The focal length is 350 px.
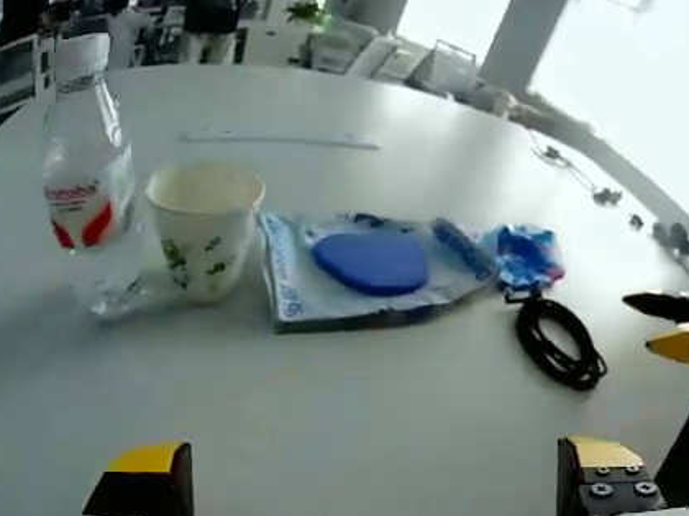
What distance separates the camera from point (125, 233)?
17.4cm

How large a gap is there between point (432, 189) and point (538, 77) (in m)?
2.62

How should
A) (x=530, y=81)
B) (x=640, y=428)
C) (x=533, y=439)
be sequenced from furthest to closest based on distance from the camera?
(x=530, y=81) > (x=640, y=428) > (x=533, y=439)

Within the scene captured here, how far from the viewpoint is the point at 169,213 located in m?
0.17

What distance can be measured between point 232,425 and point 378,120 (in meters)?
0.64

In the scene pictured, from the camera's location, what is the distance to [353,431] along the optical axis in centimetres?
18.4

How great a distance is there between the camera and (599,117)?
1.84 metres

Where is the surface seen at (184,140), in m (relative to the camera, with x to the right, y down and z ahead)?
(-0.218, -0.165, 0.421)

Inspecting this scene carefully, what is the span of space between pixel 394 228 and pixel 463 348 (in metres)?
0.14

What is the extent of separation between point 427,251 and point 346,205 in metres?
0.10

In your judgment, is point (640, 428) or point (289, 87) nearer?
point (640, 428)

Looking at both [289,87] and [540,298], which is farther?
[289,87]

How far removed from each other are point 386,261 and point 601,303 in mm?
324

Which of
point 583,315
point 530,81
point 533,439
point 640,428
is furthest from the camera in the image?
point 530,81

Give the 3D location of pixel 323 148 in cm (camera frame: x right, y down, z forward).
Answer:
(-3.0, -15.8, 48.4)

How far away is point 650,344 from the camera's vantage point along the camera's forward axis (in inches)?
6.65

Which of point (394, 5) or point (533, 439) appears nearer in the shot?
point (533, 439)

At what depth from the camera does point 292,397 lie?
0.19 m

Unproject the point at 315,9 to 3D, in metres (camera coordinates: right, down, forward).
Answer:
(-0.325, -2.511, 2.822)

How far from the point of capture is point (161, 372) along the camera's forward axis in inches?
7.16

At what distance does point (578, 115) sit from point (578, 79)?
0.30 metres

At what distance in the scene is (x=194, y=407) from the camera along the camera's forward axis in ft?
0.56

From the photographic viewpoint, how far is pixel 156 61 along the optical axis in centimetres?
226.7
